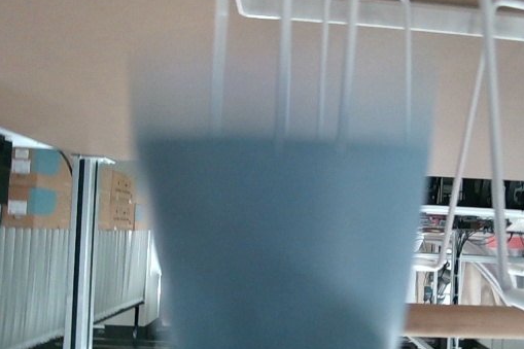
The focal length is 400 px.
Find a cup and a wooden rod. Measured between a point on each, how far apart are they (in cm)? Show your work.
Cup: pixel (281, 293), depth: about 10.8 cm
Wooden rod: pixel (496, 321), depth: about 16.1 cm
Gap in the image plane: about 8.5 cm
Depth gap = 16.1 - 10.8 = 5.3 cm
Total distance = sqrt(gap in the image plane^2 + depth gap^2) = sqrt(8.5^2 + 5.3^2) = 10.0 cm
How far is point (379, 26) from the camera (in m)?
0.256
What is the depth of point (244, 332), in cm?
11.0
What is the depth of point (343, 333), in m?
0.113
